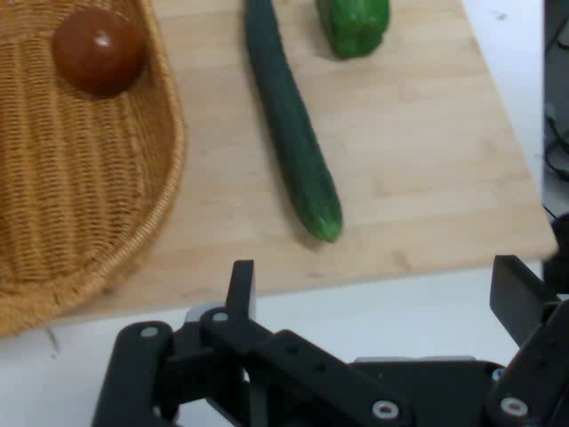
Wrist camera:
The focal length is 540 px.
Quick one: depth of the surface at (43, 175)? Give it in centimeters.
47.6
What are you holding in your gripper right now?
Nothing, it's empty
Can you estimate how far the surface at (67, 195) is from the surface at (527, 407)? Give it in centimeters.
44.4
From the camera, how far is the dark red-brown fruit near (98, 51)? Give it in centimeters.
46.4
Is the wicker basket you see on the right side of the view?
No, the wicker basket is on the left side.
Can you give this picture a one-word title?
Vegetables
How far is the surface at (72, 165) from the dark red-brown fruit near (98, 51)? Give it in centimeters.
10.2
